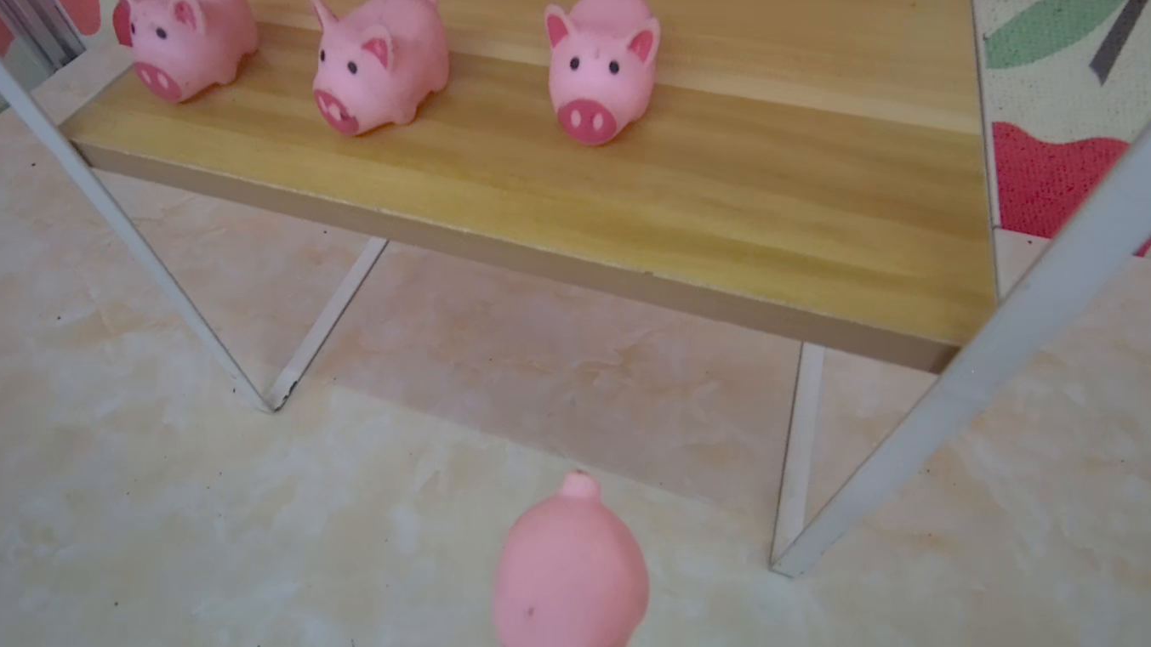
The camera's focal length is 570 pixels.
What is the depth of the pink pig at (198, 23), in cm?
18.4
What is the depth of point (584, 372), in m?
0.33
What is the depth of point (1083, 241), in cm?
9.9
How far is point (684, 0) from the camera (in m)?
0.22
